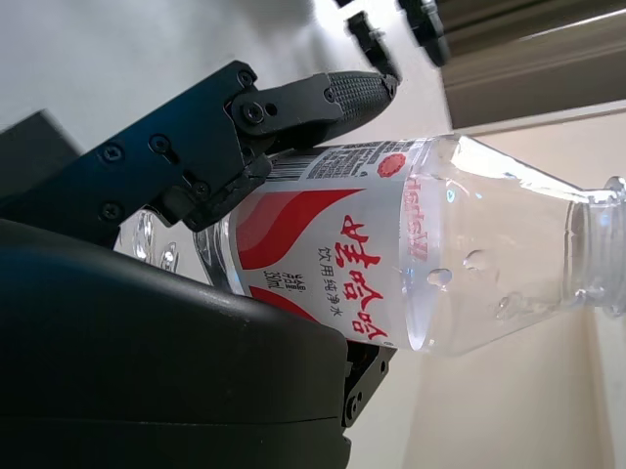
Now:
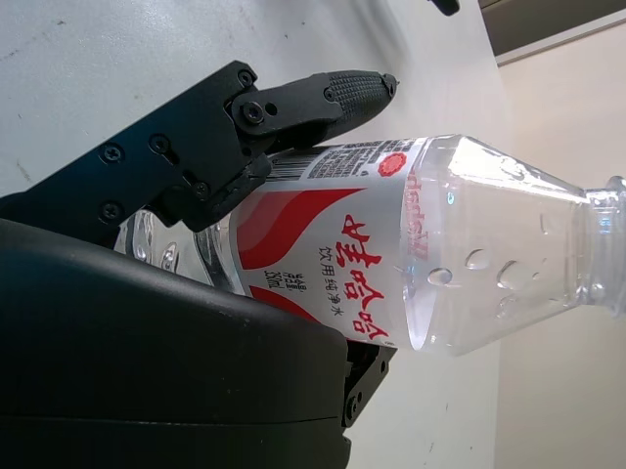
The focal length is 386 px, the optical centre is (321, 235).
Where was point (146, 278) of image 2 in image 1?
on the gripper
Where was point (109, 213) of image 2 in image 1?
on the gripper
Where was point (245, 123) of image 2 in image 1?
on the gripper
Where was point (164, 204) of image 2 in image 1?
on the gripper
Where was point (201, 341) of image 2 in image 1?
on the gripper
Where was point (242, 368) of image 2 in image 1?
on the gripper
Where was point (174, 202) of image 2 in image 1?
on the gripper
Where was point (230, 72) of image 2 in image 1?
on the gripper
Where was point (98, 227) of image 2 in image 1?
on the gripper
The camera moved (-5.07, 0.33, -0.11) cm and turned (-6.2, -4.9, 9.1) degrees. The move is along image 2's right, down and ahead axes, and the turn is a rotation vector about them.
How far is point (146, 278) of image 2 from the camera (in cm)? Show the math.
Same point in image 1: it moves with the camera, so can't triangulate
Estimated depth ≈ 5.7 cm
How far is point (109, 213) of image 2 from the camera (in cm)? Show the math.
Same point in image 1: it moves with the camera, so can't triangulate
Estimated depth ≈ 7.1 cm
